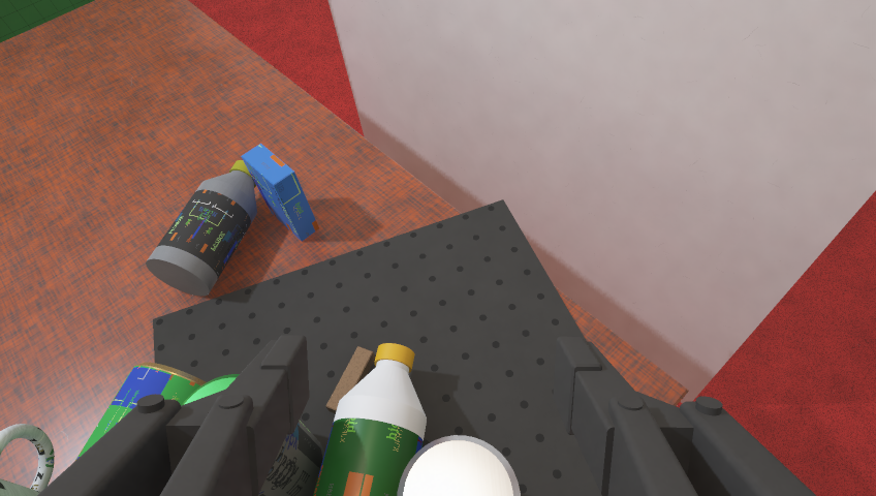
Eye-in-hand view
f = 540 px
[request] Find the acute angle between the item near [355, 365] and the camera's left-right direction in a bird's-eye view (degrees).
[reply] 67
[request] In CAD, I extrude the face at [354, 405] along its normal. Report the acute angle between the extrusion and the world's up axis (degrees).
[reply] 24
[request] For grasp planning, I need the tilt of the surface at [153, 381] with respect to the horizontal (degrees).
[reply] 6
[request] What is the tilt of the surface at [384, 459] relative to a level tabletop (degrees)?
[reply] 28
